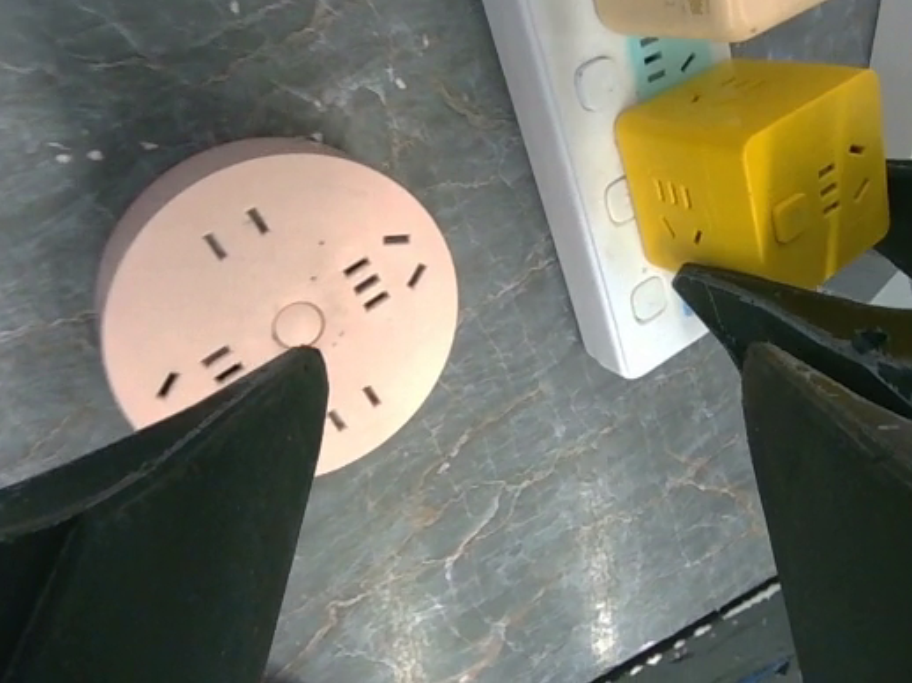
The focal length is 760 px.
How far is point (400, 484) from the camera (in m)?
0.29
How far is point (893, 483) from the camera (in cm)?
8.6
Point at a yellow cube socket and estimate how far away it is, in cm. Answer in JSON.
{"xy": [754, 150], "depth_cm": 20.9}
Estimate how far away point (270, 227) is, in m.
0.20
